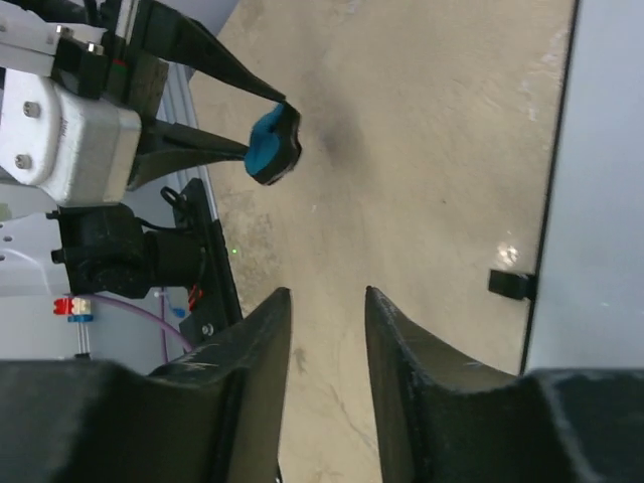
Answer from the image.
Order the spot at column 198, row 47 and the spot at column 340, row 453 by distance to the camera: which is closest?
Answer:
the spot at column 198, row 47
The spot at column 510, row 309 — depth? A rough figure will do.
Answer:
23 centimetres
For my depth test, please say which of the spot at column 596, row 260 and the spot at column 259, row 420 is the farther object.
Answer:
the spot at column 596, row 260
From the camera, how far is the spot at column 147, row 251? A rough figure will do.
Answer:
40 centimetres
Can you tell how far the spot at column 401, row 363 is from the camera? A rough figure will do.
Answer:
8 centimetres
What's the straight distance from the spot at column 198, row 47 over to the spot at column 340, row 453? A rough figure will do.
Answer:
30 centimetres
